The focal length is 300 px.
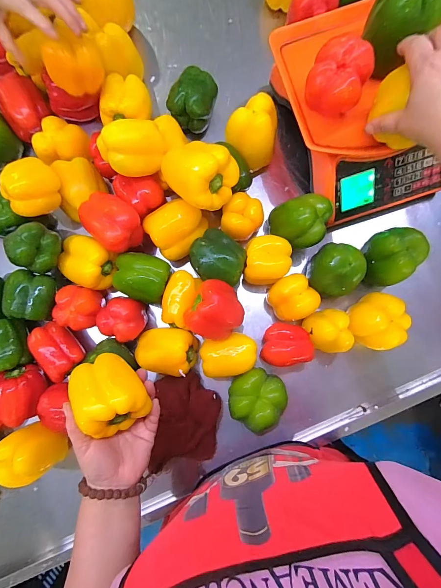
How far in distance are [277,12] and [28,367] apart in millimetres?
808

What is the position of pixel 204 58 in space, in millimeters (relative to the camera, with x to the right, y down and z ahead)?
(-31, -452, 603)

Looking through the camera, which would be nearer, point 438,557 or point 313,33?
point 438,557

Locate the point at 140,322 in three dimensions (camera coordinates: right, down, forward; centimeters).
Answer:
(-13.4, 5.0, 48.9)

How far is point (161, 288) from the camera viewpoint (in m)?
0.476

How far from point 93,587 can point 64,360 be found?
292mm

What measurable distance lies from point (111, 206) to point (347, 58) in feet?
1.184

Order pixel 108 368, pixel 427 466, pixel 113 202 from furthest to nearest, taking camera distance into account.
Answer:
1. pixel 427 466
2. pixel 113 202
3. pixel 108 368

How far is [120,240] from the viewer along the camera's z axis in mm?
453

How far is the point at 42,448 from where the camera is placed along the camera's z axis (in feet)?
1.476

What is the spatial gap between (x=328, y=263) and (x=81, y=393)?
386 mm

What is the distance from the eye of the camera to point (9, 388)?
458 mm

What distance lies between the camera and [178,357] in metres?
0.456

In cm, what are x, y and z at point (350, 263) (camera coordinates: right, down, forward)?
(19.5, -4.3, 45.4)

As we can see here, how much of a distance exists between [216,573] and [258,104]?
1.889 ft

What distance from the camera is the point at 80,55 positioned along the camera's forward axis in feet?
1.488

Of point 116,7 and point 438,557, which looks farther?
point 116,7

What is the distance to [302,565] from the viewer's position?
0.198m

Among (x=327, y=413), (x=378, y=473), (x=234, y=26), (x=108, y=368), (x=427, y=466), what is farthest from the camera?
(x=427, y=466)

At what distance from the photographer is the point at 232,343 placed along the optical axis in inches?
18.46

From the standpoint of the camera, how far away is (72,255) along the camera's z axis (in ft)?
1.574

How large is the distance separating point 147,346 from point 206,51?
573 millimetres

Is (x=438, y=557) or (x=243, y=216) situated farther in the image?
(x=243, y=216)
